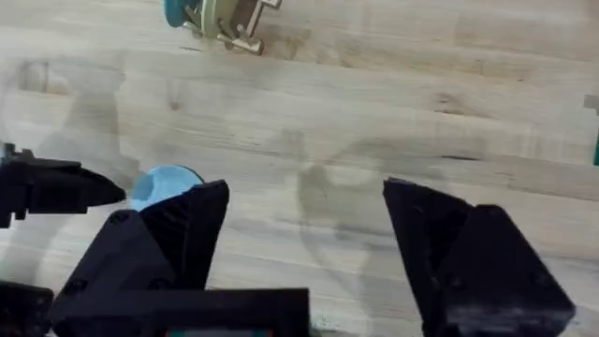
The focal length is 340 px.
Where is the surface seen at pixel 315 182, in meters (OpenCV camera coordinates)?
(0.017, 0.026, 0.481)

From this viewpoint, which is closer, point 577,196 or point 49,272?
point 577,196

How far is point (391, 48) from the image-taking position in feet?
1.55

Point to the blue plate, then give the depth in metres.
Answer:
(160,183), 0.491 metres

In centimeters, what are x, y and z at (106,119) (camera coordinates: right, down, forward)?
(-28.9, -6.5, 50.1)

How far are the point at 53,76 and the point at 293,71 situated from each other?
1.170 ft

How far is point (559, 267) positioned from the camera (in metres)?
0.46

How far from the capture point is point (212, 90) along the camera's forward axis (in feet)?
1.61

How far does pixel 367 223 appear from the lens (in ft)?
1.56

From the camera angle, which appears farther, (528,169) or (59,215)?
(59,215)

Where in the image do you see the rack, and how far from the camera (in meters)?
[225, 14], 0.428 meters

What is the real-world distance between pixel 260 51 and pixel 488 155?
34.3 cm

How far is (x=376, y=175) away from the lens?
475 millimetres

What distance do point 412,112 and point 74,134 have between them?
0.49 m

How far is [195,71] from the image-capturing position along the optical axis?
0.49 m

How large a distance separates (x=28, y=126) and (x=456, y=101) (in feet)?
2.04

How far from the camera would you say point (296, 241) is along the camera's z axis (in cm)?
48.3

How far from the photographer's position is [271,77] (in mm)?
483
